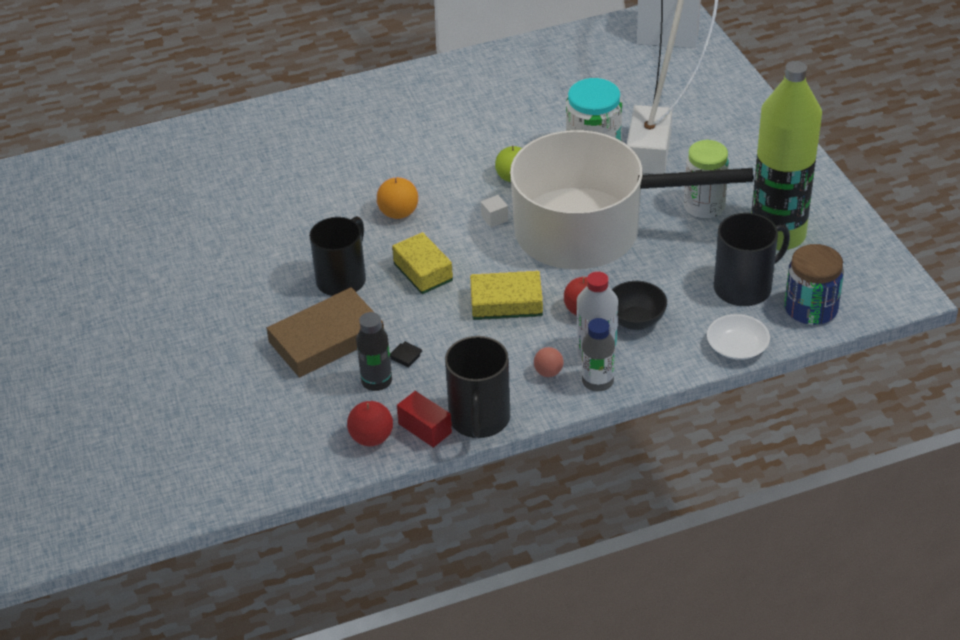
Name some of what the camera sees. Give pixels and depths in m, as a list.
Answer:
- sponge (506, 295): 2.527 m
- mug (478, 397): 2.292 m

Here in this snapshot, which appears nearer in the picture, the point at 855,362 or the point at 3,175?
the point at 3,175

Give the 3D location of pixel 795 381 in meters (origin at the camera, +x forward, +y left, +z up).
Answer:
(3.702, -0.683, -0.133)

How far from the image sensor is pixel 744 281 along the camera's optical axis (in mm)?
2505

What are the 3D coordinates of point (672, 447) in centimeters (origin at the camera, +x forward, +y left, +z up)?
(357.7, -40.3, -26.7)

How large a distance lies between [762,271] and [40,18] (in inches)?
116.65

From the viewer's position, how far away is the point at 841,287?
247.8cm

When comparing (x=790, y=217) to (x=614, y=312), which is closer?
(x=614, y=312)

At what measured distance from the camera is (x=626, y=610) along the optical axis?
2.11 meters

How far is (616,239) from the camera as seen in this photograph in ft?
8.51

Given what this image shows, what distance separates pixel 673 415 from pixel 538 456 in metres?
0.31

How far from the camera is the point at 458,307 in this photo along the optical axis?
8.401ft

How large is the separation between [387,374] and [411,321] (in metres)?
0.14

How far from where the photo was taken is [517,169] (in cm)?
264.6

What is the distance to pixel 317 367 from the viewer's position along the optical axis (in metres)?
2.47

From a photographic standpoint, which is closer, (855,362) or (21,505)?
(21,505)

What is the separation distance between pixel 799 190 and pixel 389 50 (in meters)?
2.29

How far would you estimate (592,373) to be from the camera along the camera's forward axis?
2.40 m
